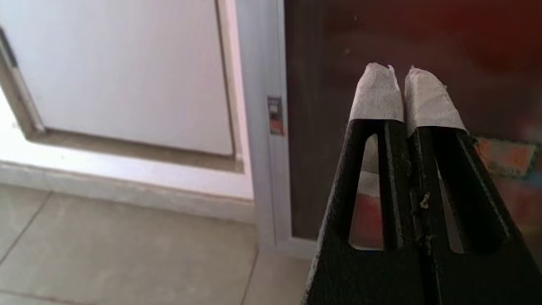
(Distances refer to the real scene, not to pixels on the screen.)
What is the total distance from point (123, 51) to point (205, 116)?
227 mm

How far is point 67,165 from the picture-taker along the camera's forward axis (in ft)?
4.932

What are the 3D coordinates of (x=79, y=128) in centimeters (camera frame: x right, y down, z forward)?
(-46.7, -6.6, 143.1)

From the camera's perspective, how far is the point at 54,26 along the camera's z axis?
1.207 metres

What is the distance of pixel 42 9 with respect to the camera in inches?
46.64

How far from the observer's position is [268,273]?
1.363 meters

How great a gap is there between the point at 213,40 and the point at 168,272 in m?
0.594

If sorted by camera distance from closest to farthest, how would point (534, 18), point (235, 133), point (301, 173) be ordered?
point (534, 18)
point (301, 173)
point (235, 133)

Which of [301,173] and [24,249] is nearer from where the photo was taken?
[301,173]

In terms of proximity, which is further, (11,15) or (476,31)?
(11,15)

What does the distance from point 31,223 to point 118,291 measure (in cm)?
33.1

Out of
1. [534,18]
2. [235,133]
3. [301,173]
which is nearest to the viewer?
[534,18]

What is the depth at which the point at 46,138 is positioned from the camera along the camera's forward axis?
1460 mm

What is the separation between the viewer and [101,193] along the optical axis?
1.531m

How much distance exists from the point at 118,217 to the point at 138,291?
23.5 cm

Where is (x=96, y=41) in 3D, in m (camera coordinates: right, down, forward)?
(-0.367, -0.241, 1.207)

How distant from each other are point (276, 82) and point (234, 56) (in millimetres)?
280

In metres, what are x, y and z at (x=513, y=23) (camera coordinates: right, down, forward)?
(0.329, -0.175, 0.686)

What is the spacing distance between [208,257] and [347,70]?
75.4 centimetres

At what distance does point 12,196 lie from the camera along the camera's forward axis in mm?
1582

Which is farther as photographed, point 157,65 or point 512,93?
point 157,65

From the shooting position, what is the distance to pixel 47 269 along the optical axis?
4.638ft

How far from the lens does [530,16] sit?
2.207 feet
